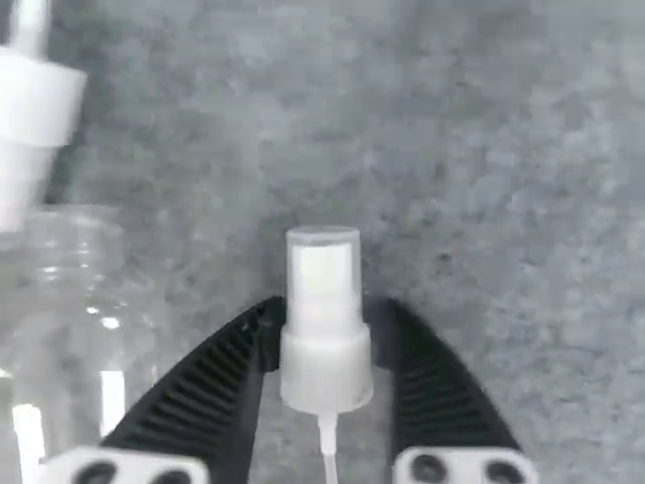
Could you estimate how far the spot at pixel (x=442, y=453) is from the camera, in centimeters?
7.6 centimeters
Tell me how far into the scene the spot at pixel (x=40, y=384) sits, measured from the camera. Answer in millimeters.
127 millimeters
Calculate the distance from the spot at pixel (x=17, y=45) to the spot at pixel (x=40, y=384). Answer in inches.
3.5 inches
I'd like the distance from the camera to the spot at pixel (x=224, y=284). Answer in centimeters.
12.8 centimeters
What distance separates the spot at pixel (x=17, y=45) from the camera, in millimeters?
103 millimeters
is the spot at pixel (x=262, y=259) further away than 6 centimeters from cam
Yes
